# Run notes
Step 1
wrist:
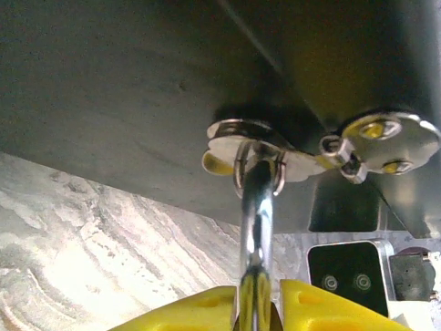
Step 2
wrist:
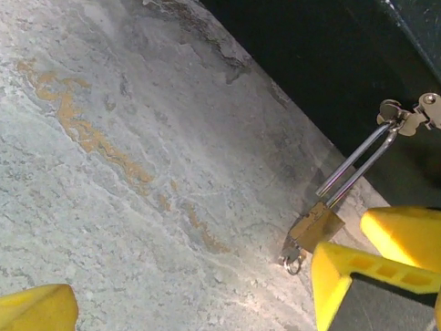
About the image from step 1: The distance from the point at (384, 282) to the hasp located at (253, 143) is 13.6 cm.
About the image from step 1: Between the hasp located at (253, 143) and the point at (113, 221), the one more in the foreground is the hasp located at (253, 143).
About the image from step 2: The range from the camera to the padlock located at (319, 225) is 20.8 cm.
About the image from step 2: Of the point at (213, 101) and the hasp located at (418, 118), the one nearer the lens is the hasp located at (418, 118).
